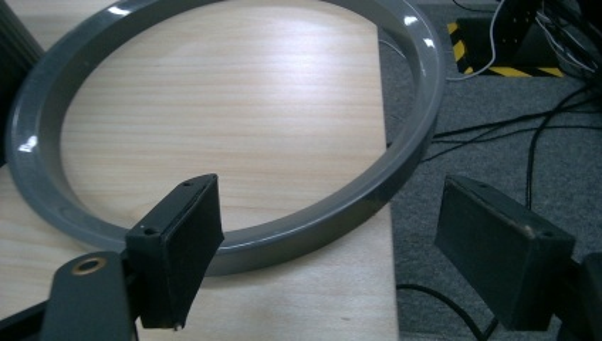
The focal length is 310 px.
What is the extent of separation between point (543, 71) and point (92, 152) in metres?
1.366

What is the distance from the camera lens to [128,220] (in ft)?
0.503

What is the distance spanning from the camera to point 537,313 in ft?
0.223

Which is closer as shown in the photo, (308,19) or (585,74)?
(308,19)

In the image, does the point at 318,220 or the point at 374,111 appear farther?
the point at 374,111

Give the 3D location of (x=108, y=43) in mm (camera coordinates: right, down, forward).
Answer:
(-146, -97, 233)

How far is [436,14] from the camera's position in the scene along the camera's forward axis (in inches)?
52.15

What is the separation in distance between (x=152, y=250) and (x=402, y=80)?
1166 mm

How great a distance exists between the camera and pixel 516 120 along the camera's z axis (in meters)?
0.969

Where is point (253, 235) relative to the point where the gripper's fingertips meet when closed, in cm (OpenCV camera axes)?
(-2.8, 1.9, 1.2)

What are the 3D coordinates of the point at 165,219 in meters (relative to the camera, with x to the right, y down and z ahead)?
(-0.031, 0.011, 0.071)

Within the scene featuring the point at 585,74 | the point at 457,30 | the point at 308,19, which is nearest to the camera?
the point at 308,19

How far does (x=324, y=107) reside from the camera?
0.185 m

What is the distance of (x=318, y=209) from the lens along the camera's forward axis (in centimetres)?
13.2

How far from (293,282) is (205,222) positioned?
0.061 meters

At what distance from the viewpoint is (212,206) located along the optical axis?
0.091m

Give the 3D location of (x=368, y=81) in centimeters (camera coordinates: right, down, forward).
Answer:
(4.3, -5.6, 19.3)

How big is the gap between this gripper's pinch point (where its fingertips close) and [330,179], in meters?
0.045

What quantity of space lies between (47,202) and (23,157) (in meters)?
0.038

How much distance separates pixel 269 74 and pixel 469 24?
1.362m

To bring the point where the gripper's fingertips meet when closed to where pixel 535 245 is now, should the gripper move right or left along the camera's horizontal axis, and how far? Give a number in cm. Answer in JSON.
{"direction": "right", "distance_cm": 4.0}

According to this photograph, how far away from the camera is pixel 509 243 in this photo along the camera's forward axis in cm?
7.0

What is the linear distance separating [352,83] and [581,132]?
1.090m

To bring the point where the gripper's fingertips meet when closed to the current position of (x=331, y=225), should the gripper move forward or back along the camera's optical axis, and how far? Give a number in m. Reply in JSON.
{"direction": "forward", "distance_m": 0.020}

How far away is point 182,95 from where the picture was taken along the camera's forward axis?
202mm

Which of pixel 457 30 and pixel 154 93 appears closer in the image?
pixel 154 93

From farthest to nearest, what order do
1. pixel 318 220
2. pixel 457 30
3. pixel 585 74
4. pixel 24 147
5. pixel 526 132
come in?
1. pixel 457 30
2. pixel 585 74
3. pixel 526 132
4. pixel 24 147
5. pixel 318 220
